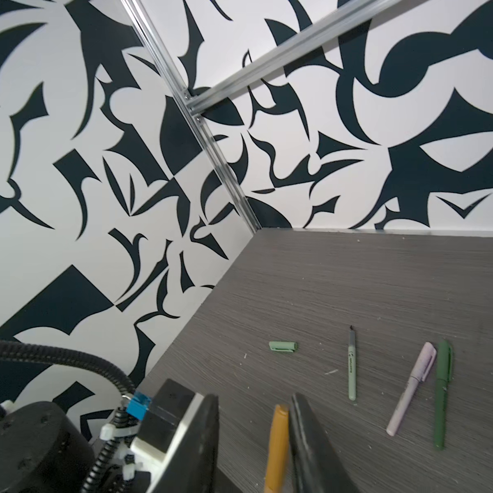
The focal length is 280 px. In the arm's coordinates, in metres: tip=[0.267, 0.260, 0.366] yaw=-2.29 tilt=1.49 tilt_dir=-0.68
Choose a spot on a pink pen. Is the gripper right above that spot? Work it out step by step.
Pink pen: pixel (411, 388)
Where the gripper would land: below the picture
Offset right in the picture: about 0.071 m
Offset up in the picture: about 0.174 m
Picture right, in the arm's axes = (cos(yaw), sin(yaw)) = (cos(-2.29), sin(-2.29)) = (-0.659, -0.752)
Picture up, in the arm's axes = (-sin(yaw), cos(yaw)) = (0.752, -0.659)
Move = offset right * picture right + offset up * picture up = 0.071 * (-0.659, -0.752) + 0.174 * (0.752, -0.659) = (0.084, -0.168) m
Goal = tip + move = (0.267, 0.260) + (0.084, -0.168) = (0.351, 0.092) m
Distance to move = sqrt(0.084^2 + (-0.168)^2) = 0.188 m
Lined up (within 0.02 m)? 0.188 >= 0.02, so no
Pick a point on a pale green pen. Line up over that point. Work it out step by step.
Pale green pen: pixel (351, 367)
Where the gripper would land: below the picture
Offset right in the picture: about 0.002 m
Offset up in the picture: about 0.228 m
Picture right, in the arm's axes = (cos(yaw), sin(yaw)) = (cos(-2.29), sin(-2.29)) = (-0.659, -0.752)
Picture up, in the arm's axes = (-sin(yaw), cos(yaw)) = (0.752, -0.659)
Move = offset right * picture right + offset up * picture up = 0.002 * (-0.659, -0.752) + 0.228 * (0.752, -0.659) = (0.170, -0.152) m
Goal = tip + move = (0.267, 0.260) + (0.170, -0.152) = (0.437, 0.108) m
Distance to move = sqrt(0.170^2 + (-0.152)^2) = 0.228 m
Lined up already (within 0.02 m)? 0.228 >= 0.02, so no
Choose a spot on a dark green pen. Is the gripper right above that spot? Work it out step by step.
Dark green pen: pixel (441, 392)
Where the gripper would land: below the picture
Offset right in the picture: about 0.103 m
Offset up in the picture: about 0.159 m
Picture right, in the arm's axes = (cos(yaw), sin(yaw)) = (cos(-2.29), sin(-2.29)) = (-0.659, -0.752)
Picture up, in the arm's axes = (-sin(yaw), cos(yaw)) = (0.752, -0.659)
Move = offset right * picture right + offset up * picture up = 0.103 * (-0.659, -0.752) + 0.159 * (0.752, -0.659) = (0.052, -0.182) m
Goal = tip + move = (0.267, 0.260) + (0.052, -0.182) = (0.319, 0.078) m
Distance to move = sqrt(0.052^2 + (-0.182)^2) = 0.189 m
Lined up (within 0.02 m)? 0.189 >= 0.02, so no
